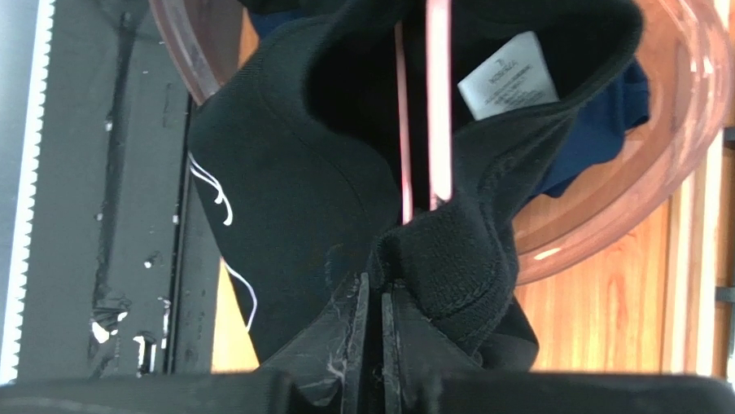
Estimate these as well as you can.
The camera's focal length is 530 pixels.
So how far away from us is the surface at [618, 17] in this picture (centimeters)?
12.0 cm.
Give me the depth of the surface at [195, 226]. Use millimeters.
463 mm.
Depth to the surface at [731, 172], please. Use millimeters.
478 mm.
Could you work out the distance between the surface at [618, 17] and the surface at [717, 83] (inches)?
13.2 in.
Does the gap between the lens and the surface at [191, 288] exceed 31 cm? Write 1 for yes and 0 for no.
1
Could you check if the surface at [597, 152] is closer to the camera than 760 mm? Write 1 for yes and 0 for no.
1
